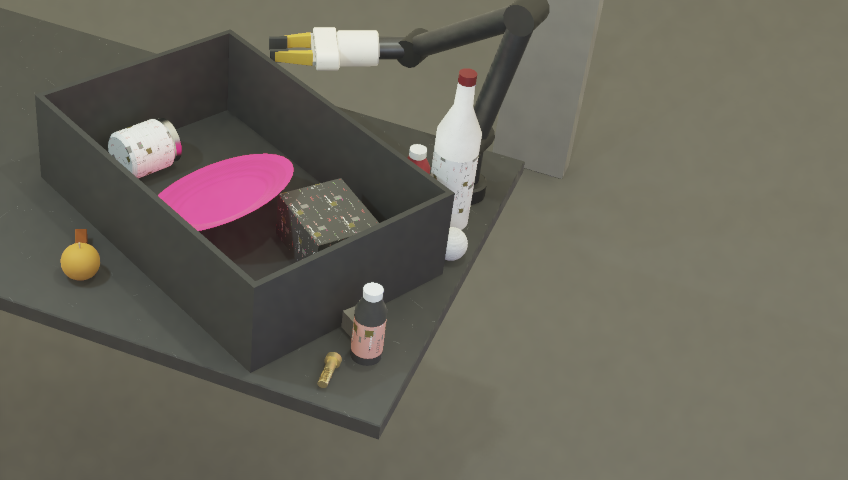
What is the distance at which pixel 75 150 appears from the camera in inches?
89.54

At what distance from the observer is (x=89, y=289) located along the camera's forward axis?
220.7cm

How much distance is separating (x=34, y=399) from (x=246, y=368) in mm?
1085

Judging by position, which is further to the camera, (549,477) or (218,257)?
(549,477)

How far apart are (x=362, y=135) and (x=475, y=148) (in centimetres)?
19.1

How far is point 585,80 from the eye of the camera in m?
3.716

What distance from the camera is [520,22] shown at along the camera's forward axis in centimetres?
223.0

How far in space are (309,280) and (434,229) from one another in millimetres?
260

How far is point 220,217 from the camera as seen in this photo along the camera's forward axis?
2.296 m

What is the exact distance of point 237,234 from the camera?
2.350m

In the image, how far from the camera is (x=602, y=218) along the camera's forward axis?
3.748m

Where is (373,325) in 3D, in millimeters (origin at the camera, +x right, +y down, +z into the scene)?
(-76, 128, 2089)

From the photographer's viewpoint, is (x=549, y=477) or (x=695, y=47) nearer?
(x=549, y=477)

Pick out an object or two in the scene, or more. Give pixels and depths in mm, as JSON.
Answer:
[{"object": "jar", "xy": [146, 146], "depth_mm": 2391}, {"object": "plate", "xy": [228, 189], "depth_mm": 2387}]

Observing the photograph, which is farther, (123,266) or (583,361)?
(583,361)

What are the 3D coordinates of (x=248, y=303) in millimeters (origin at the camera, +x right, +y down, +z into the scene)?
(-255, 92, 2024)

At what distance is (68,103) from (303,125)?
0.404 meters

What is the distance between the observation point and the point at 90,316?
2.159 meters
